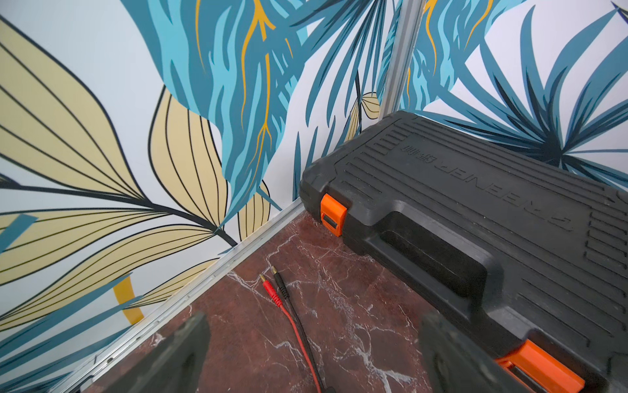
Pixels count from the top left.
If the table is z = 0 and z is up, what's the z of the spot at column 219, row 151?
It's 116mm up.
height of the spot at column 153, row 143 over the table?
Its height is 152mm.
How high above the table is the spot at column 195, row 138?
Its height is 141mm.
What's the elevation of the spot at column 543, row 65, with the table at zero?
It's 158mm up.
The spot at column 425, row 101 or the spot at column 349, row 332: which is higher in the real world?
It's the spot at column 425, row 101.
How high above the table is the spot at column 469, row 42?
Its height is 169mm.
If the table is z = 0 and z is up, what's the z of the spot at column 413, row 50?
Its height is 142mm.
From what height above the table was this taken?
The camera is at 268mm.
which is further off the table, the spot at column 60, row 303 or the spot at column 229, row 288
The spot at column 60, row 303 is higher.
